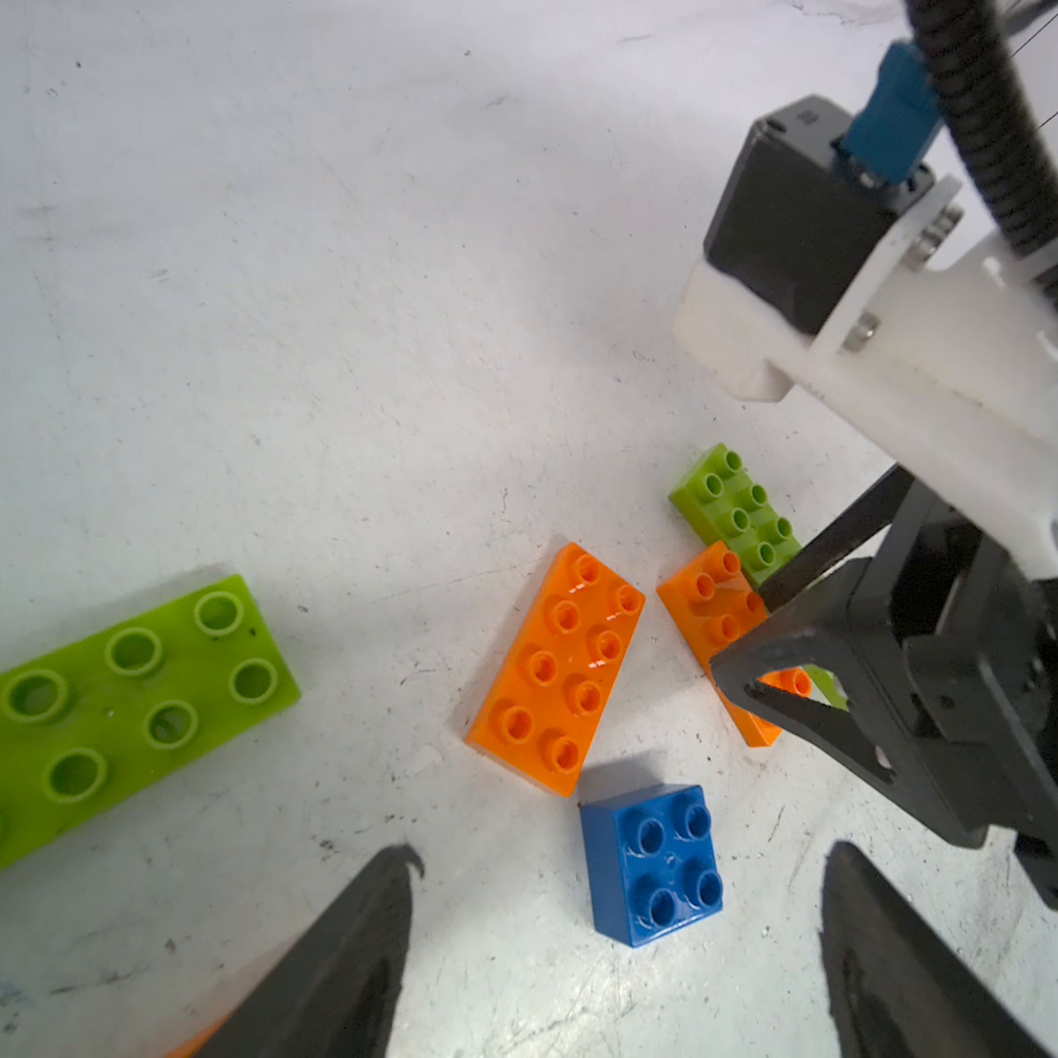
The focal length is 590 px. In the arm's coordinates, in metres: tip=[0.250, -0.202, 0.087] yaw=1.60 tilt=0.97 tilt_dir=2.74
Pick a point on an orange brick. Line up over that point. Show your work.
Orange brick: at (539, 721)
Going straight down, the gripper lands at: (439, 836)
Error right in the image: about 0.022 m
Error up in the image: about 0.026 m
Image right, in the arm's axes = (cos(yaw), sin(yaw)) = (cos(1.60), sin(1.60)) = (-0.029, 1.000)
Image up, in the arm's axes = (-sin(yaw), cos(yaw)) = (-1.000, -0.029)
Move = error right * image right + error up * image up = 0.022 * (-0.029, 1.000) + 0.026 * (-1.000, -0.029) = (-0.027, 0.021) m
Target = tip + move = (0.250, -0.202) + (-0.027, 0.021) = (0.223, -0.181) m
Distance to move = sqrt((-0.027)^2 + 0.021^2) = 0.034 m
Lined up before moving (within 0.02 m)? 0.034 >= 0.02, so no
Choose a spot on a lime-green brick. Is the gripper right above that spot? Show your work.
Lime-green brick: at (21, 755)
Going straight down, the gripper lands at: (439, 836)
Error right in the image: about -0.085 m
Error up in the image: about 0.016 m
Image right, in the arm's axes = (cos(yaw), sin(yaw)) = (cos(1.60), sin(1.60)) = (-0.029, 1.000)
Image up, in the arm's axes = (-sin(yaw), cos(yaw)) = (-1.000, -0.029)
Move = error right * image right + error up * image up = -0.085 * (-0.029, 1.000) + 0.016 * (-1.000, -0.029) = (-0.014, -0.085) m
Target = tip + move = (0.250, -0.202) + (-0.014, -0.085) = (0.236, -0.287) m
Distance to move = sqrt((-0.014)^2 + (-0.085)^2) = 0.086 m
Lined up (within 0.02 m)? 0.086 >= 0.02, so no
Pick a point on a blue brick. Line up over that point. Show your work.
Blue brick: at (656, 887)
Going straight down, the gripper lands at: (439, 836)
Error right in the image: about 0.051 m
Error up in the image: about -0.011 m
Image right, in the arm's axes = (cos(yaw), sin(yaw)) = (cos(1.60), sin(1.60)) = (-0.029, 1.000)
Image up, in the arm's axes = (-sin(yaw), cos(yaw)) = (-1.000, -0.029)
Move = error right * image right + error up * image up = 0.051 * (-0.029, 1.000) + (-0.011) * (-1.000, -0.029) = (0.010, 0.051) m
Target = tip + move = (0.250, -0.202) + (0.010, 0.051) = (0.260, -0.151) m
Distance to move = sqrt(0.010^2 + 0.051^2) = 0.052 m
Lined up before moving (within 0.02 m)? 0.052 >= 0.02, so no
